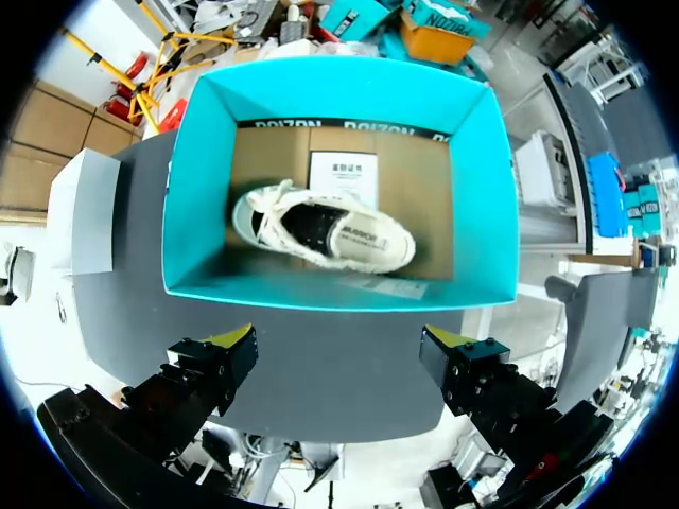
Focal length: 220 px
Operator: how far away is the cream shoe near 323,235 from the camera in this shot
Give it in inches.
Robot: 10.4
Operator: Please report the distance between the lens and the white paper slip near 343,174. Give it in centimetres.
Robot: 34.4
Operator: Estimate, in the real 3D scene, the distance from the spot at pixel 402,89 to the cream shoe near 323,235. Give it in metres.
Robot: 0.227
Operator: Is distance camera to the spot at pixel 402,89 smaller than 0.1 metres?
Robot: No
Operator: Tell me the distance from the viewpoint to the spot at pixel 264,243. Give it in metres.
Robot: 0.293
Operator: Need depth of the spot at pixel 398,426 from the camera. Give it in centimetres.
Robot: 35.6
